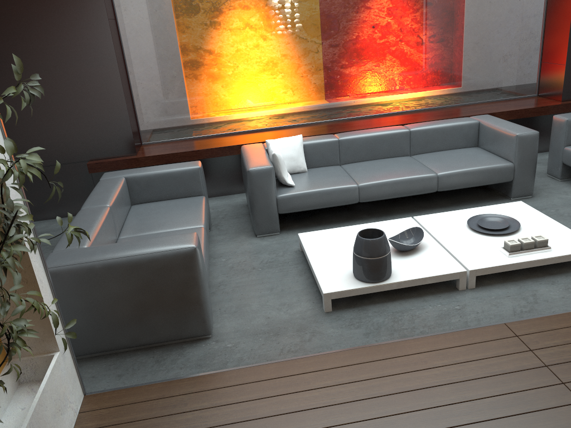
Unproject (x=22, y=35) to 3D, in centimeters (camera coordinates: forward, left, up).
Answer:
(480, 256, 173)

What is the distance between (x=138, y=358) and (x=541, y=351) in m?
2.35

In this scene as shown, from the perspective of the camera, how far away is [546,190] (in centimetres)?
494

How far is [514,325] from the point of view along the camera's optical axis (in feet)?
9.79

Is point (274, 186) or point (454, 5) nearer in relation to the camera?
point (274, 186)

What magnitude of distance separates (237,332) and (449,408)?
137cm

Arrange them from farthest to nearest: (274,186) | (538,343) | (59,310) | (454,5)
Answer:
(454,5) > (274,186) > (538,343) > (59,310)

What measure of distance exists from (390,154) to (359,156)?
1.06 ft

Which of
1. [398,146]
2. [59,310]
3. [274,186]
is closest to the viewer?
[59,310]

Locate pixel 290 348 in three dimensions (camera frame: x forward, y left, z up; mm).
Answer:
(3002, -32, -814)

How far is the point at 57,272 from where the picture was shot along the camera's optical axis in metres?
2.84

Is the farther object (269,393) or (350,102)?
(350,102)

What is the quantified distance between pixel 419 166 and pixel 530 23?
275 cm

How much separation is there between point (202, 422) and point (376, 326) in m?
1.22

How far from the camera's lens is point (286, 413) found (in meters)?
2.50

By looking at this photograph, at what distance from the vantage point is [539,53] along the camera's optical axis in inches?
241

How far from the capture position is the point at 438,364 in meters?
2.73

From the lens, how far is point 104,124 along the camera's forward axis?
5211 mm

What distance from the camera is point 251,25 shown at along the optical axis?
5.52 meters

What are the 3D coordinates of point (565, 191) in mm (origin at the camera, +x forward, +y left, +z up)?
(4870, -2760, 217)

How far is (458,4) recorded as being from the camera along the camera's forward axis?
576cm

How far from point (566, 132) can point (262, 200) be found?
10.3 feet

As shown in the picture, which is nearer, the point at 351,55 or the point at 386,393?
the point at 386,393
